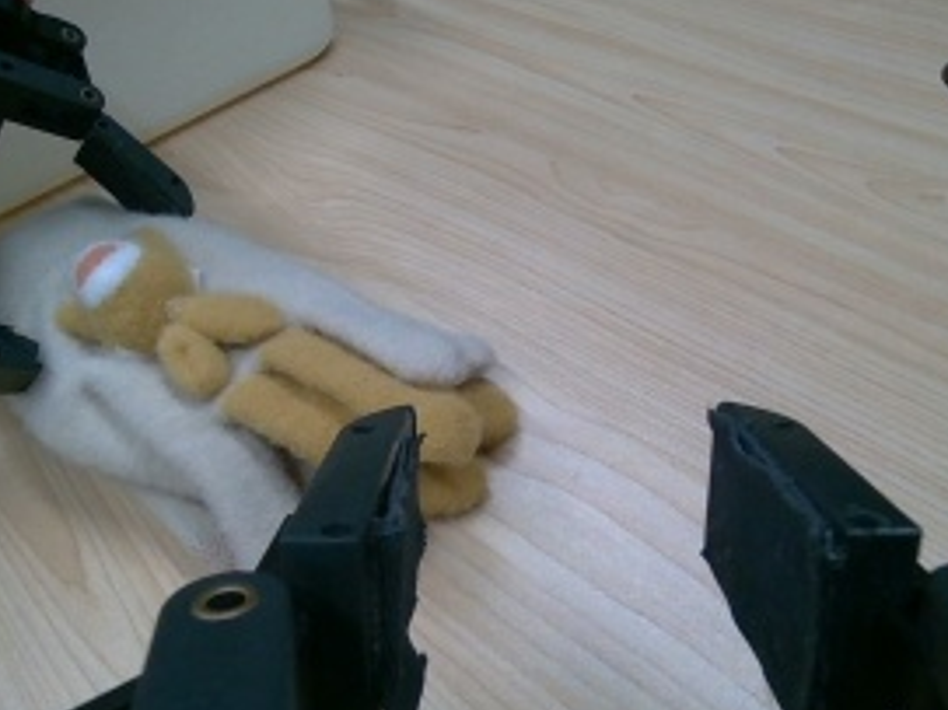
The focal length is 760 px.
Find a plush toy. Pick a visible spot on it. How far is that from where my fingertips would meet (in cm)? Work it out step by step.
Where the fingertips would meet: at (562, 456), depth ≈ 11.2 cm
Plush toy: at (218, 355), depth ≈ 21.1 cm
Forward = object depth - fingertip depth = 21.1 - 11.2 = 9.9 cm
Right of the fingertips ≈ -8.8 cm
Down from the fingertips ≈ -2.2 cm
Distance = √(forward² + right² + down²) = √(9.9² + (-8.8)² + (-2.2)²) = 13.4 cm
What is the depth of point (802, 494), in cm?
7.8
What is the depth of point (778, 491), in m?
0.08
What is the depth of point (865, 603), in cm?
7.3
